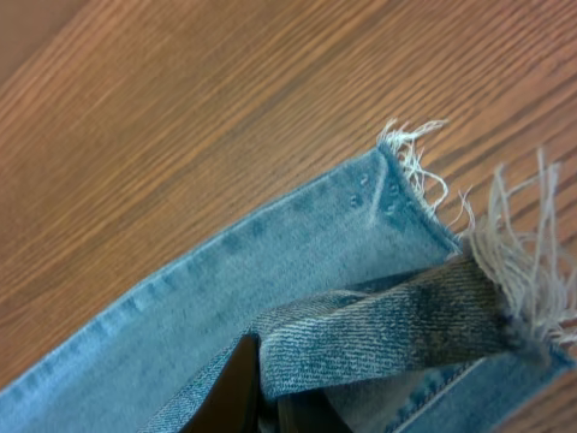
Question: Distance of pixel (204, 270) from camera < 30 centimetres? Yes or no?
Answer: yes

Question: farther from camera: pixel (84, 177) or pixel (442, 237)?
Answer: pixel (84, 177)

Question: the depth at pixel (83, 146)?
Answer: 25.6 centimetres

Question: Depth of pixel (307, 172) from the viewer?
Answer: 20.6 centimetres

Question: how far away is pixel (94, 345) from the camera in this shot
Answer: 22.6 centimetres

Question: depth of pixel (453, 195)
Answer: 18.3 centimetres

